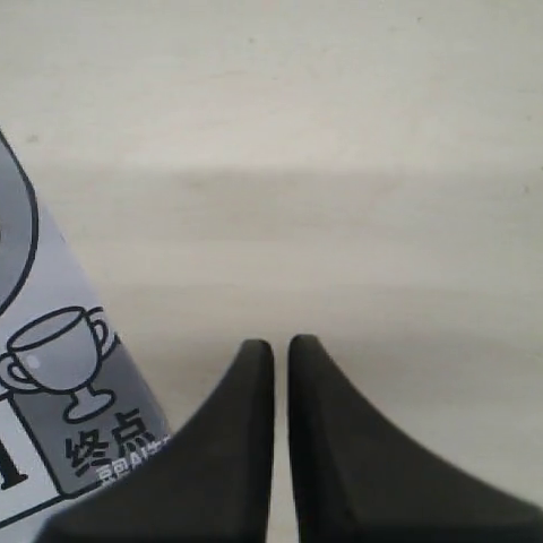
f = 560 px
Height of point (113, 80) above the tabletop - 0.000 meters
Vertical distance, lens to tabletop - 0.210 meters
